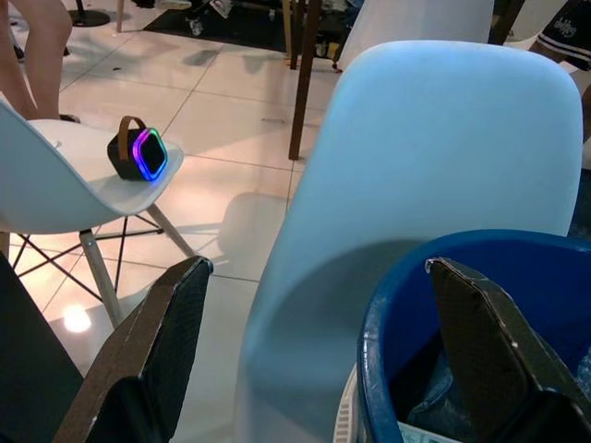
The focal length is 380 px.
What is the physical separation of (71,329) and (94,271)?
0.296 m

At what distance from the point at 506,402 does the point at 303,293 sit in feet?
1.056

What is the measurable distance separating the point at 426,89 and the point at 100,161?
2.188 ft

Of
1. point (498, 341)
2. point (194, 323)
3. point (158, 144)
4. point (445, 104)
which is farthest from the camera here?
point (158, 144)

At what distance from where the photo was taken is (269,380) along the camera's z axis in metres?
0.418

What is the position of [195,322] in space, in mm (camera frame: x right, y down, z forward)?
(-26, 26, 96)

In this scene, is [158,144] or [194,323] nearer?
[194,323]

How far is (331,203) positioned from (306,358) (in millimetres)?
182

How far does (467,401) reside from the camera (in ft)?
0.282

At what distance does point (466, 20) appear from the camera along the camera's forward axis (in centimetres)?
88.7

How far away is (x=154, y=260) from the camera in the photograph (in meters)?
1.098

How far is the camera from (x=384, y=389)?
0.190 metres

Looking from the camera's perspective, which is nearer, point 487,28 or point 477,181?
point 477,181

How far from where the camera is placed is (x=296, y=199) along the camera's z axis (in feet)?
1.153

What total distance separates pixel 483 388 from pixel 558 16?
1438 mm

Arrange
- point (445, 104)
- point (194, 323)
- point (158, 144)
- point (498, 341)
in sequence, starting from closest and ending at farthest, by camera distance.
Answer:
point (498, 341), point (194, 323), point (445, 104), point (158, 144)

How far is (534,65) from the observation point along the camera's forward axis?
1.174ft

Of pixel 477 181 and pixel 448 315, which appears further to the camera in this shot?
pixel 477 181

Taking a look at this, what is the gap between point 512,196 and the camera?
40.7cm

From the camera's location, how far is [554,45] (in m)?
1.140

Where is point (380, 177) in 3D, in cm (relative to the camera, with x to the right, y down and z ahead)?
(8.1, -4.2, 36.5)

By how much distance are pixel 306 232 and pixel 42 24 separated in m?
1.279

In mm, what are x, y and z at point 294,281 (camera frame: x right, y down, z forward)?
(-4, 61, 379)
